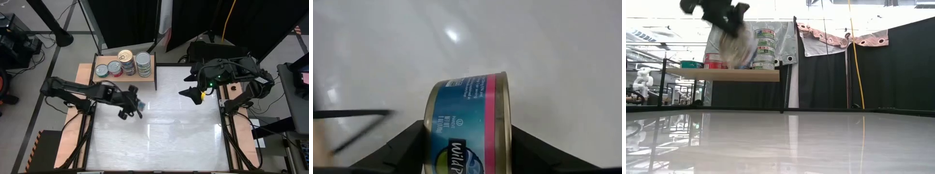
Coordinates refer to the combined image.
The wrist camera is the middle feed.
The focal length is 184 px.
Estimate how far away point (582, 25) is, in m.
0.212
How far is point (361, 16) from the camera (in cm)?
36.9
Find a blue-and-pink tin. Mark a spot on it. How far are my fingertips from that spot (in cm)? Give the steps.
Where the fingertips would meet: pixel (460, 132), depth: about 11.0 cm
Blue-and-pink tin: pixel (469, 140), depth: about 8.4 cm
Ahead = object depth - fingertip depth = 8.4 - 11.0 = -2.6 cm
Right of the fingertips: about 0.2 cm
Down from the fingertips: about 0.0 cm
Total distance = sqrt(ahead^2 + right^2 + down^2) = sqrt((-2.6)^2 + 0.2^2 + 0.0^2) = 2.6 cm
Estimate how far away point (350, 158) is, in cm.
36.9
